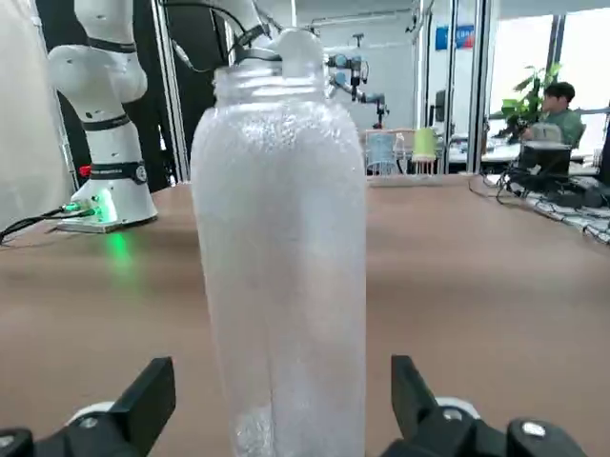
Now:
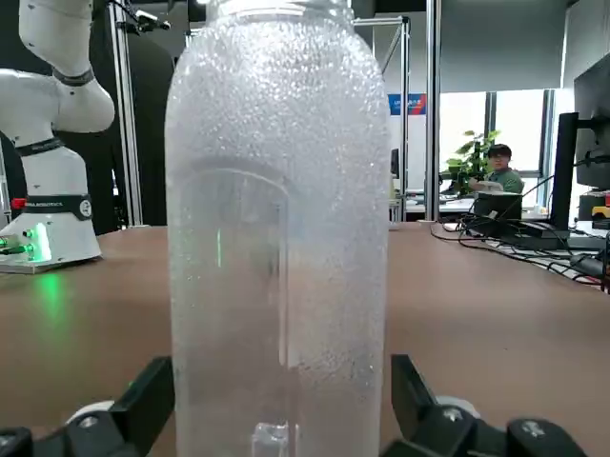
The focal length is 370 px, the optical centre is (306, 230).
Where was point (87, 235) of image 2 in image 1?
[144, 198]
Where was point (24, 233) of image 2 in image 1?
[92, 198]
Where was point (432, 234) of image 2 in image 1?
[470, 189]
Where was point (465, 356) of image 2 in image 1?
[476, 320]
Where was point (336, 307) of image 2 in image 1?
[338, 309]
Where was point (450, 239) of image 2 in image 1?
[488, 195]
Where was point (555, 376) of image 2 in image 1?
[554, 342]
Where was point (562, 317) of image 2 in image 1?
[581, 284]
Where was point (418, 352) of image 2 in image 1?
[434, 315]
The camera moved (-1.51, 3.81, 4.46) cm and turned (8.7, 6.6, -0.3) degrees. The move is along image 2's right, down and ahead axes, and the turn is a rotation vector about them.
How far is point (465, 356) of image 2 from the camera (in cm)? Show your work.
Match in image 1: (476, 320)
Lens distortion: small
Without the rotation = (476, 320) rotated by (-8.7, -6.6, 0.3) degrees = (433, 377)
Parallax in x = 433 - 465 = -32 px
Pixels from centre = 433 - 306 = 127 px
Depth = (focal length * move right - pixels from centre * move ahead) / parallax = (370 * (-1.51) - 127 * 4.46) / (-32) = (-558.7 - 566.42) / (-32) = -1125.12 / (-32) = 35.2 cm
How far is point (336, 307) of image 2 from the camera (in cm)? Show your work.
Match in image 1: (338, 309)
Lens distortion: small
Without the rotation = (338, 309) rotated by (-8.7, -6.6, 0.3) degrees = (295, 370)
Parallax in y = 370 - 307 = 63 px
Pixels from centre = 370 - 230 = 140 px
Depth = (focal length * move down - pixels from centre * move ahead) / parallax = (370 * 3.81 - 140 * 4.46) / 63 = (1409.7 - 624.4) / 63 = 785.3 / 63 = 12.5 cm
